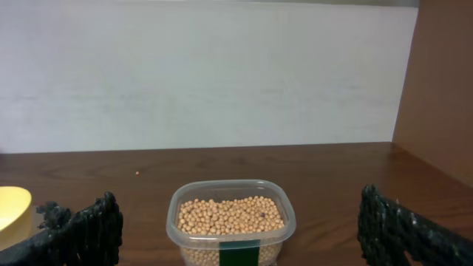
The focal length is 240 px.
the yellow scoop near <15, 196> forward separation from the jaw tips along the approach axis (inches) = 6.9
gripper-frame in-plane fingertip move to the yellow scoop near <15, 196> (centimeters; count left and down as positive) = 28.8, 13.5
